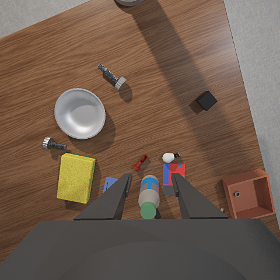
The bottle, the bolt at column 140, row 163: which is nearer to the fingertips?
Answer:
bottle
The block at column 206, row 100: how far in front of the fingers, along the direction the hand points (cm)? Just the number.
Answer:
24.5
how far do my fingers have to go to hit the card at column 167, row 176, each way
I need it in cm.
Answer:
3.8 right, 12.7 down, 27.4 forward
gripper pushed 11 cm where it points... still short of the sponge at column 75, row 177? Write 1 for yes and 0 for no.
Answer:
1
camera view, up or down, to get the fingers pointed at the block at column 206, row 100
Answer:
up
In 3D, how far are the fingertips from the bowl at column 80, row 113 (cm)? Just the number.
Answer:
32.3
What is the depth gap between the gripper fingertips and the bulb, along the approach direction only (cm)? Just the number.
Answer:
25.3
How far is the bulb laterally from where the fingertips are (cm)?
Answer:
4.2 right
